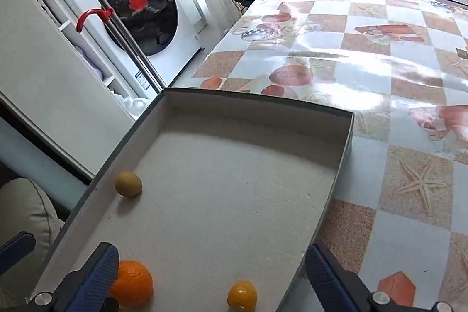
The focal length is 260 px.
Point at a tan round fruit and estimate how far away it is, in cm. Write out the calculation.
Pixel: (128, 184)
Edges: (114, 184), (142, 184)
Span in pixels = 142 − 114 = 28 px
Actual span ≈ 2.8 cm
Depth = focal length × actual span ÷ span in pixels = 260 × 2.8 ÷ 28 = 26.0 cm
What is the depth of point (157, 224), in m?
0.222
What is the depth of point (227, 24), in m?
1.511
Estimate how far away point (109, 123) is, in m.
0.815
